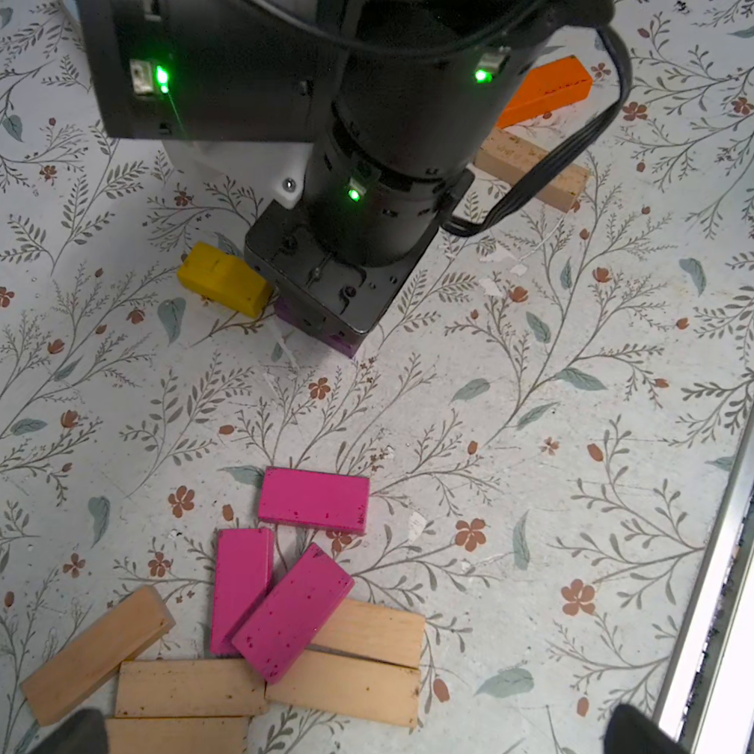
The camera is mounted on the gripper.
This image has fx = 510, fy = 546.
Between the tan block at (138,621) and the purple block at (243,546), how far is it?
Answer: 0.064 meters
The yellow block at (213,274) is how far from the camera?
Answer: 0.330 meters
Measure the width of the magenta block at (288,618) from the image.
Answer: 0.029 meters
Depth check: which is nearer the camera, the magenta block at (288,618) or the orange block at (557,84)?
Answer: the magenta block
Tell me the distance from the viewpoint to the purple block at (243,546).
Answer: 0.271 meters
